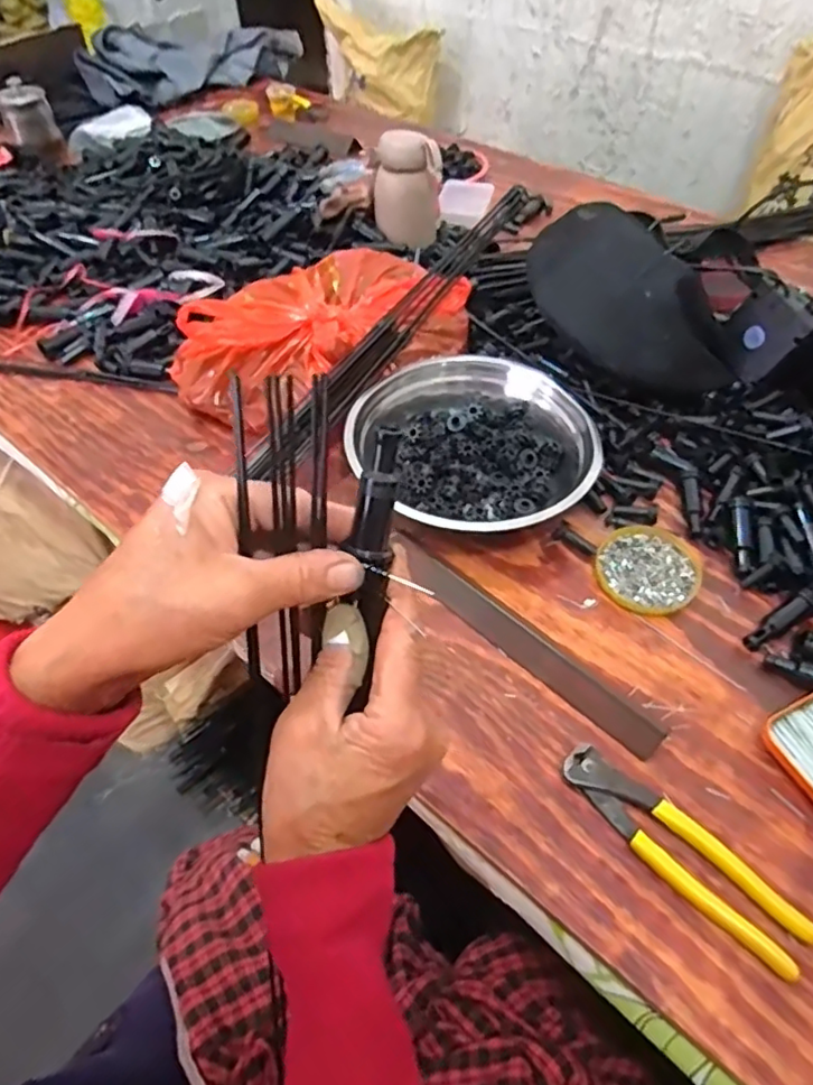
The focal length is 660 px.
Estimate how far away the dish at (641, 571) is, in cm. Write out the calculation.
Edge pixels: (593, 570), (702, 570)
Physical size: about 9.3 cm
Apparent size = 702 - 593 = 109 px
Distance = focal length * physical size / apparent size = 660 * 9.3 / 109 = 56.3 cm
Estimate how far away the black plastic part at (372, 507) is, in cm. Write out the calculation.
Edge pixels: (385, 427), (369, 570)
Physical size: about 6.6 cm
Apparent size = sqrt((385 - 369)^2 + (570 - 427)^2) = 144 px
Distance = focal length * physical size / apparent size = 660 * 6.6 / 144 = 30.2 cm
